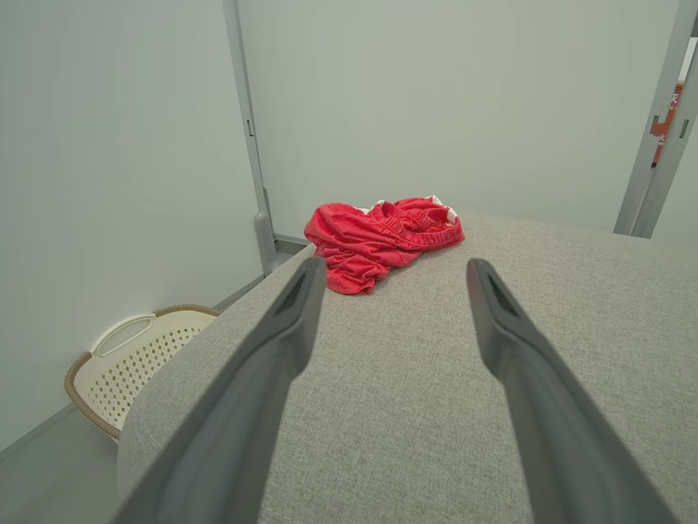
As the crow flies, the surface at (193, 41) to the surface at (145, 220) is 34.7 cm.
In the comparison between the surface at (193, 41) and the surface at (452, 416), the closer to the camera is the surface at (452, 416).
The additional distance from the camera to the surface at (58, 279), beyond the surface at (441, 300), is 24.4 cm.
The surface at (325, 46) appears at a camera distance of 86.2 cm.
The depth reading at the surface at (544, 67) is 66.2 cm.
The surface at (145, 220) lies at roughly 69.2 cm from the camera.
